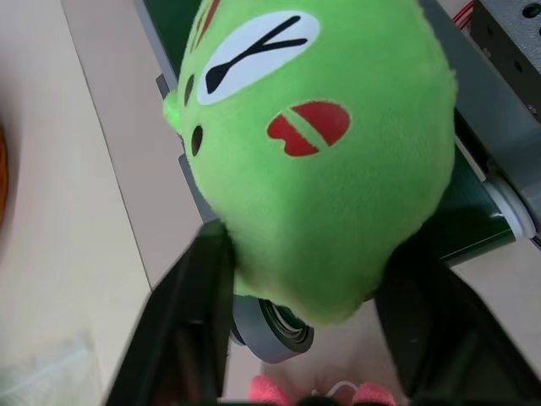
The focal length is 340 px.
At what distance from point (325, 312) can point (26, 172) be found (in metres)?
0.367

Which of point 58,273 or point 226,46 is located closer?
point 226,46

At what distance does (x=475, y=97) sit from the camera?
90mm

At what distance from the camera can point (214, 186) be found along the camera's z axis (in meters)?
0.081

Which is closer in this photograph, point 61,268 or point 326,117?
point 326,117

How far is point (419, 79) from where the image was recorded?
7.0cm

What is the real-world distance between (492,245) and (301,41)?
7.4cm

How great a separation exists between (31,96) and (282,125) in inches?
14.80

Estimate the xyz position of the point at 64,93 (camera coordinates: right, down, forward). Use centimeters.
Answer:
(-19.3, -10.4, 31.1)

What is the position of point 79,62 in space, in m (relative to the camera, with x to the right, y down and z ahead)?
(-0.176, -0.131, 0.304)

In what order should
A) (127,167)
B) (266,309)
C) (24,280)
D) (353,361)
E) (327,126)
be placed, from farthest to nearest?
(24,280)
(127,167)
(353,361)
(266,309)
(327,126)

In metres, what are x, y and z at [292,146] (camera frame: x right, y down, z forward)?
(0.005, -0.012, 0.072)

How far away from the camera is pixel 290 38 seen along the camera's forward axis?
0.251 ft

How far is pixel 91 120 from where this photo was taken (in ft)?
0.944

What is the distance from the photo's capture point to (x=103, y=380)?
256mm

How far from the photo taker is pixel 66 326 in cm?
28.5

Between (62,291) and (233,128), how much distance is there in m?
0.294

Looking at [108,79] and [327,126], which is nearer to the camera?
[327,126]

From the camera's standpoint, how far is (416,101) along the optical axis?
0.069m

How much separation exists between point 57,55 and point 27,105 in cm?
6.4

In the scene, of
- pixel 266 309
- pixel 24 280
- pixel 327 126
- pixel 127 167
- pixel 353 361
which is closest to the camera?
pixel 327 126

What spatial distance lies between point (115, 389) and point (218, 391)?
0.029 metres

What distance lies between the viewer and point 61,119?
0.311 m
